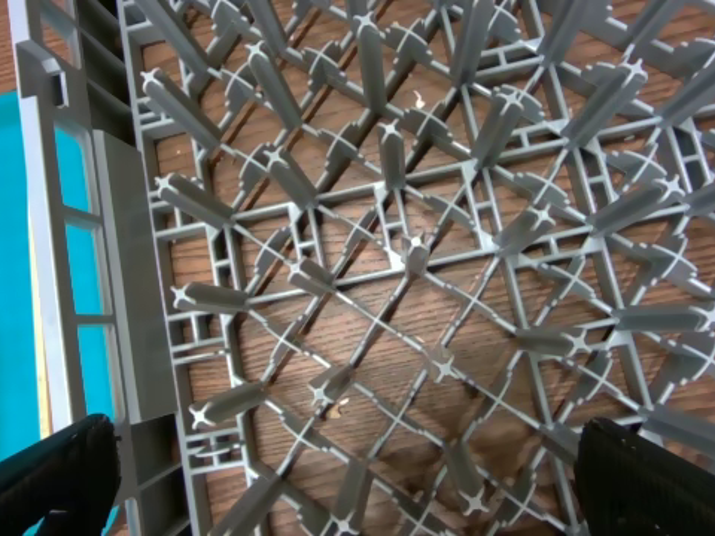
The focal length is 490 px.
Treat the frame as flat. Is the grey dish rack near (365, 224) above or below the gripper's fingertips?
above

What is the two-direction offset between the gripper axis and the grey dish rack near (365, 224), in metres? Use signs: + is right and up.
[+0.010, -0.025]

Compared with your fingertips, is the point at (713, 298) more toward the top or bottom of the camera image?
top

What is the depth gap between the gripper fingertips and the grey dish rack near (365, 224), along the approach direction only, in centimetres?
19.9

